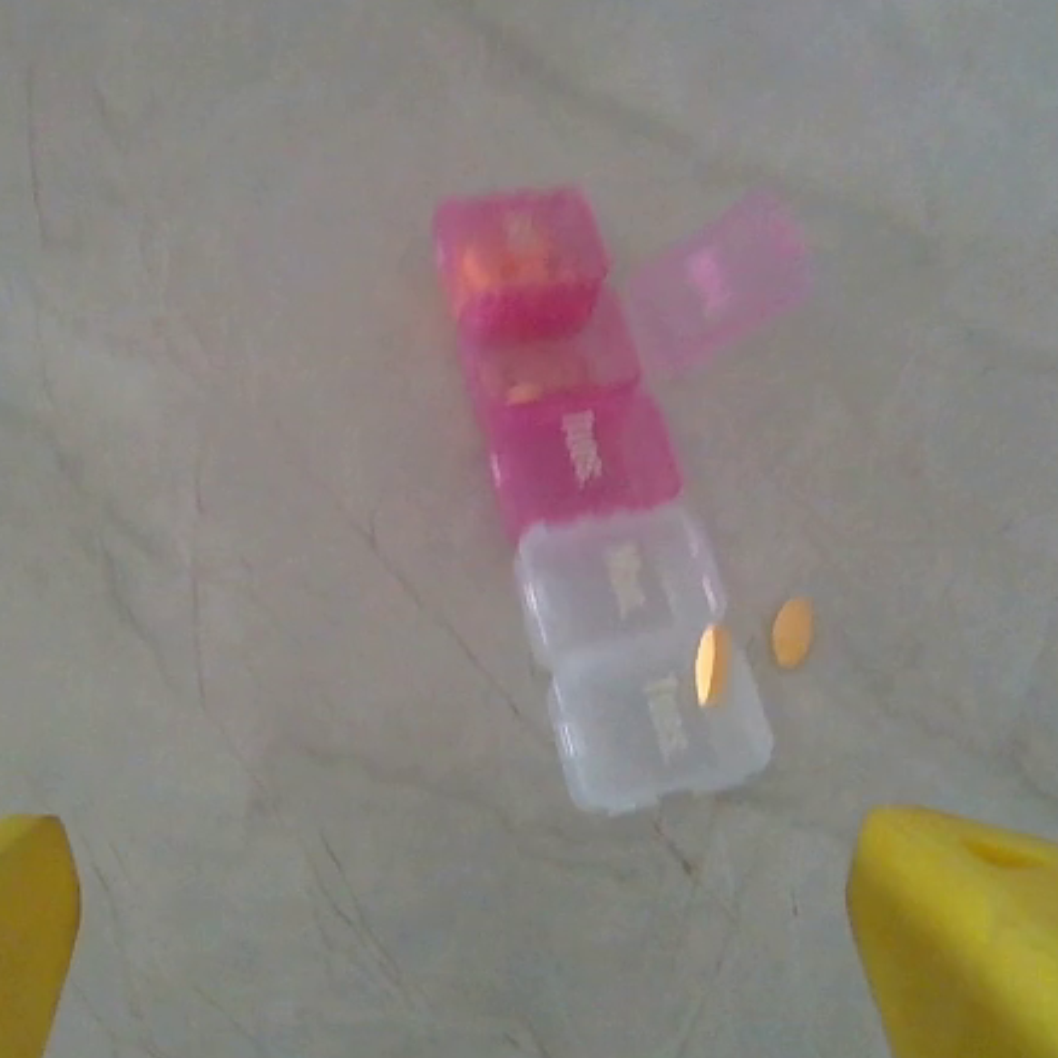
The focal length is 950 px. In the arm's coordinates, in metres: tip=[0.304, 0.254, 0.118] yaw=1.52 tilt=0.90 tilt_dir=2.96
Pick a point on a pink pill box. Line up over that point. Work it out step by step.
Pink pill box: at (518, 252)
Spot straight below the gripper: (379, 906)
Offset right in the image: about 0.029 m
Offset up in the image: about 0.143 m
Image right, in the arm's axes = (cos(yaw), sin(yaw)) = (cos(1.52), sin(1.52)) = (0.051, 0.999)
Image up, in the arm's axes = (-sin(yaw), cos(yaw)) = (-0.999, 0.051)
Move = offset right * image right + offset up * image up = 0.029 * (0.051, 0.999) + 0.143 * (-0.999, 0.051) = (-0.141, 0.036) m
New position = tip + move = (0.304, 0.254) + (-0.141, 0.036) = (0.163, 0.290) m
Distance to move = sqrt((-0.141)^2 + 0.036^2) = 0.146 m
Lined up before the move (within 0.02 m)? 0.146 >= 0.02, so no
